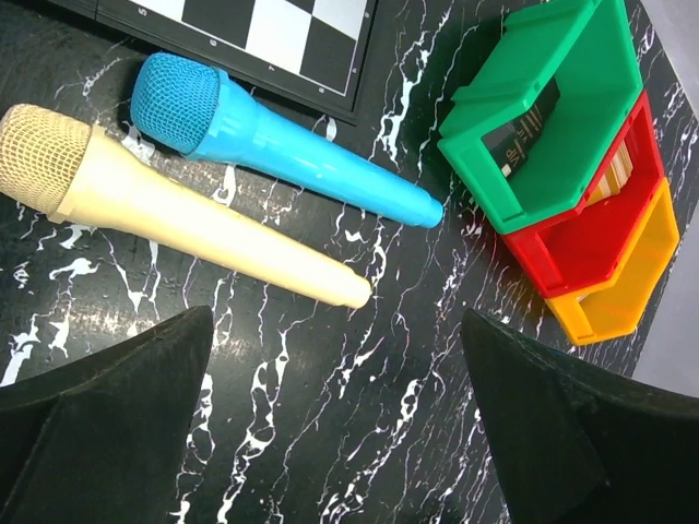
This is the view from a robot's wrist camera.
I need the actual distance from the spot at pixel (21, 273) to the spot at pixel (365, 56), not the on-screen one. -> 23.9 cm
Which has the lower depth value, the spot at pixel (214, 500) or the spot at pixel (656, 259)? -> the spot at pixel (214, 500)
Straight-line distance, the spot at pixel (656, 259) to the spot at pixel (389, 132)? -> 41.2 cm
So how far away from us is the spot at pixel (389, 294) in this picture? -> 36.9 cm
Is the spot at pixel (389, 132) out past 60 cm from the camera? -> no
